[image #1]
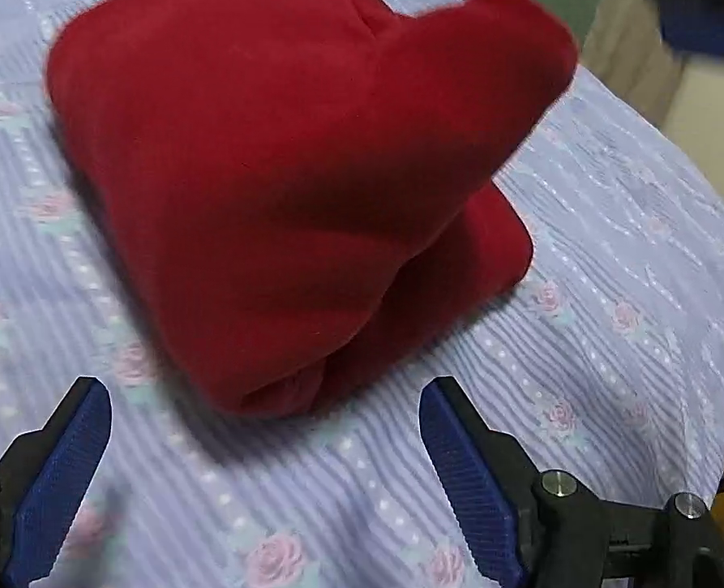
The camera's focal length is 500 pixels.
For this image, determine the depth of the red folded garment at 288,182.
approx. 11.5 centimetres
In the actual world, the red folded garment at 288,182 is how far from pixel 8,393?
approx. 11.3 centimetres
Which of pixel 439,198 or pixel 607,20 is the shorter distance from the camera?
pixel 439,198
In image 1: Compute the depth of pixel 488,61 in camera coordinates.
approx. 10.7 centimetres
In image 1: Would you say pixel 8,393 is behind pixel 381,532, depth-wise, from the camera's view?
nope
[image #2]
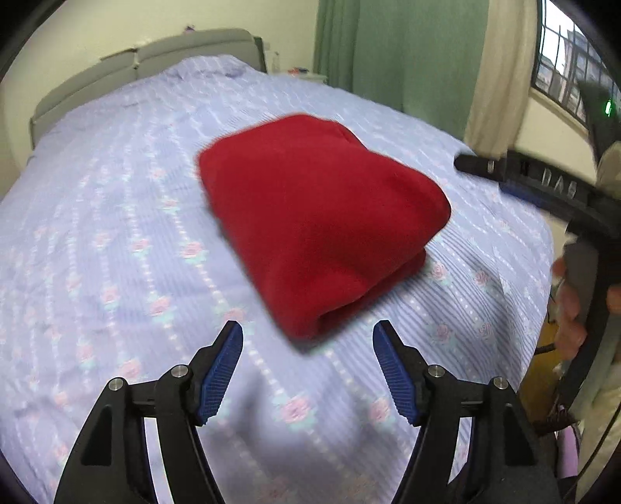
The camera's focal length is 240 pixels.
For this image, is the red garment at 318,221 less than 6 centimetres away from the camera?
nope
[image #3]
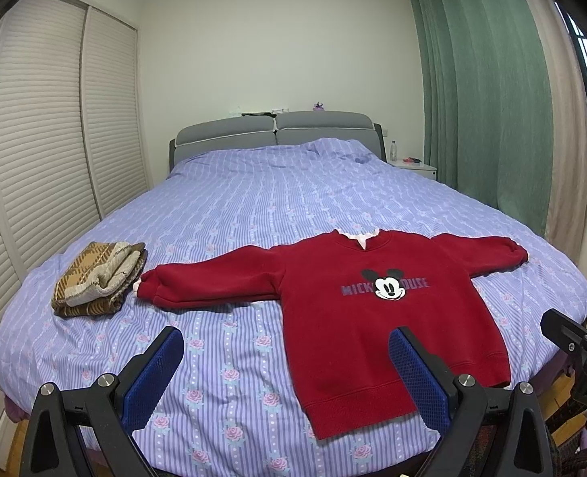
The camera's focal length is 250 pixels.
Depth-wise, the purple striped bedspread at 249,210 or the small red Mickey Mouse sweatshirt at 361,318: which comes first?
the small red Mickey Mouse sweatshirt
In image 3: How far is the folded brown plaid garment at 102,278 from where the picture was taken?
approx. 36.0 centimetres
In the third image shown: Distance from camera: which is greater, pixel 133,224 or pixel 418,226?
pixel 133,224
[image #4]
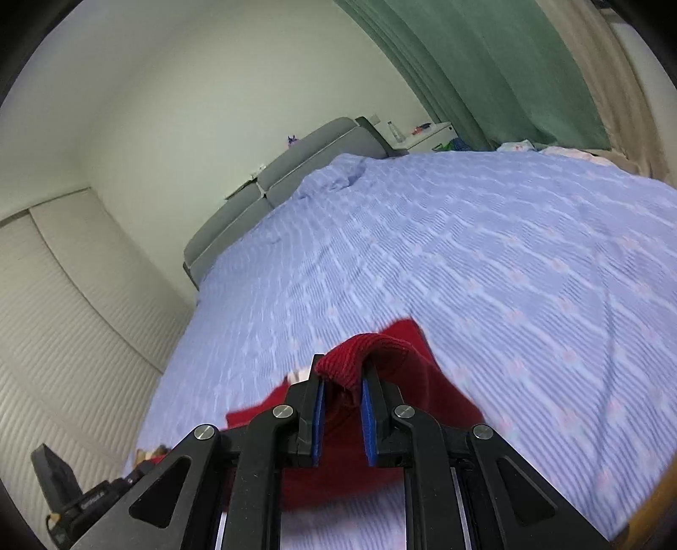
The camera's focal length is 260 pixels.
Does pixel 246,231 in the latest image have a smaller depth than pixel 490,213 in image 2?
nope
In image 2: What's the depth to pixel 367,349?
approx. 18.0 centimetres
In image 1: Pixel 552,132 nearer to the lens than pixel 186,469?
nope
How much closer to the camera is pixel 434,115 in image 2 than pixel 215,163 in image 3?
52.7 centimetres
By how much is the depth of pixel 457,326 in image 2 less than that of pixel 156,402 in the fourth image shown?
63.4 centimetres
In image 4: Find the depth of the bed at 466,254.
approx. 38.3 centimetres
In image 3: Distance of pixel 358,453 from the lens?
approx. 20.4 centimetres
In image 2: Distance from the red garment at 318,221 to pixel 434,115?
approx. 150.3 centimetres
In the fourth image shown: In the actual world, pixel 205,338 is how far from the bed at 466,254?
approx. 95.4 centimetres
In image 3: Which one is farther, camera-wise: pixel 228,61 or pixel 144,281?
pixel 228,61
